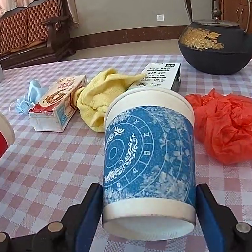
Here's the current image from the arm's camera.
### will need to grip the blue cup at (149, 162), how wide is it
I need it in inches. Round it. Return JSON.
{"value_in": 2}

